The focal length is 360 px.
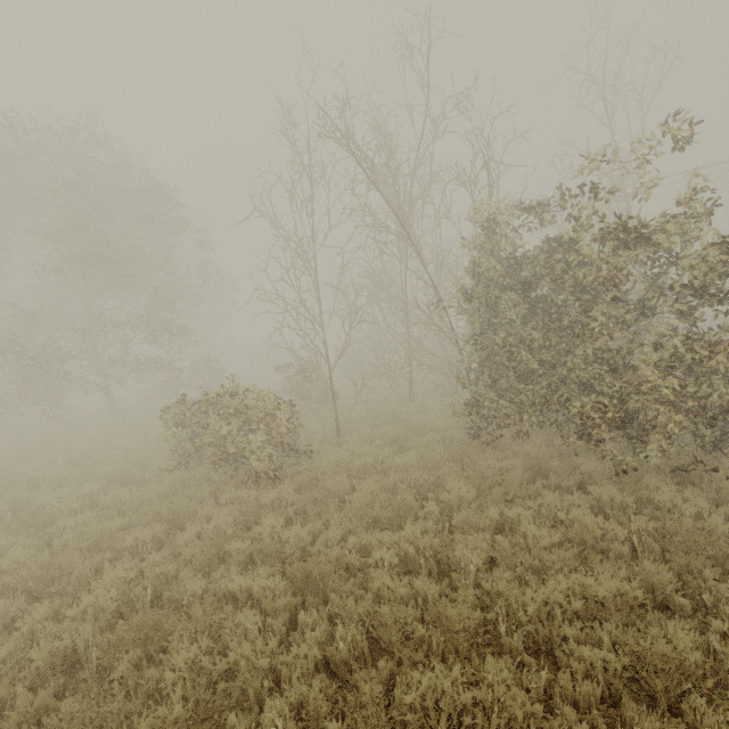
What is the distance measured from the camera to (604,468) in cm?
797

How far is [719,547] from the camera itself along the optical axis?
5.48m

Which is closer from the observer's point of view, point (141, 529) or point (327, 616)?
point (327, 616)

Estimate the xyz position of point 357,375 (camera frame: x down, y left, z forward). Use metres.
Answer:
(0.84, 0.57, 28.19)

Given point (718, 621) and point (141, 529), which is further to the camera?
point (141, 529)

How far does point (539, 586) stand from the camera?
4.66 meters

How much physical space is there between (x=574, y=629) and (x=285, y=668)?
321 centimetres

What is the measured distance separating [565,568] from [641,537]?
2.25 meters

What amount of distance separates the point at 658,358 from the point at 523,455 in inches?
143

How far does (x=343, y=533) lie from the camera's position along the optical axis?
21.5 ft

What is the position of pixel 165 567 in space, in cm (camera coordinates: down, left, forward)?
(319, 312, 572)

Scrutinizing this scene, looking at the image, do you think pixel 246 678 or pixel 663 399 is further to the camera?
pixel 663 399

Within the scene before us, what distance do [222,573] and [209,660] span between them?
5.74 ft

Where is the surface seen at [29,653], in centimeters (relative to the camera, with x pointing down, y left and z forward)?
(354, 412, 447)

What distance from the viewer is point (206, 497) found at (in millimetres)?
8688

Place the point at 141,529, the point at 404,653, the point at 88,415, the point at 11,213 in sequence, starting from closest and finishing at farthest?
1. the point at 404,653
2. the point at 141,529
3. the point at 11,213
4. the point at 88,415

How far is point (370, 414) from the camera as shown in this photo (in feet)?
48.1

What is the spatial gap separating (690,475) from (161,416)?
12.7m

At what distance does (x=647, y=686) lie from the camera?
3492mm

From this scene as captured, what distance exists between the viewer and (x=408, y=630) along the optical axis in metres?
4.23

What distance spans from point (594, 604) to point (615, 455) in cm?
374

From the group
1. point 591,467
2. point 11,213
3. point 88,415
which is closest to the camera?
point 591,467

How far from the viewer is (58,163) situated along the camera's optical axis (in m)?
17.0
